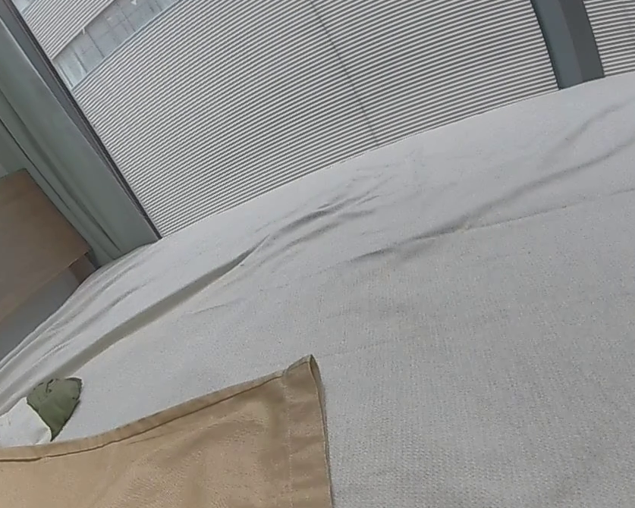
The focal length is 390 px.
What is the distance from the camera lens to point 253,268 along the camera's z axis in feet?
1.790

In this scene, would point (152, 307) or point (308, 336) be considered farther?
point (152, 307)

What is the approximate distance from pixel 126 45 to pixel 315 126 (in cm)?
65.1

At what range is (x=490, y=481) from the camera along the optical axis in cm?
15.4

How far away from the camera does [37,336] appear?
852mm

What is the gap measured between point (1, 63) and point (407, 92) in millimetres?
1209

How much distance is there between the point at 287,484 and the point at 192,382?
180 millimetres

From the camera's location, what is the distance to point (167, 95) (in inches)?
46.95

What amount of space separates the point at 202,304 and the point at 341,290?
22.0 centimetres

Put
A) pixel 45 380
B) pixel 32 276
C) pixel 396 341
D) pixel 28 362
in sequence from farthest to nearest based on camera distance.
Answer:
pixel 32 276
pixel 28 362
pixel 45 380
pixel 396 341

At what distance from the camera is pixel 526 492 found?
0.142 meters

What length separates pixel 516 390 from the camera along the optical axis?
0.651ft

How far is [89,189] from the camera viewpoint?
118.3cm

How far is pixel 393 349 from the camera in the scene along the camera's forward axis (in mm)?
272

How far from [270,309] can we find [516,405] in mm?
269

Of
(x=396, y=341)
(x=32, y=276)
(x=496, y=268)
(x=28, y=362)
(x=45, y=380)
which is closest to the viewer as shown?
(x=396, y=341)

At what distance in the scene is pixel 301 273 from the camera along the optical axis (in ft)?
1.510

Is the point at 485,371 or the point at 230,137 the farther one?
the point at 230,137

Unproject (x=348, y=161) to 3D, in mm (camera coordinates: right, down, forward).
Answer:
(79, -227, 1006)

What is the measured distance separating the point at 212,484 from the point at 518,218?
0.357 meters

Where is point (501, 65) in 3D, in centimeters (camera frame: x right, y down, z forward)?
(51.0, -53.1, 106.3)

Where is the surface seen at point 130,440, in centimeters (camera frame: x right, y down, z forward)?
(-15.9, 15.5, 28.4)

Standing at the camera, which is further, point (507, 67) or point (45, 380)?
point (507, 67)
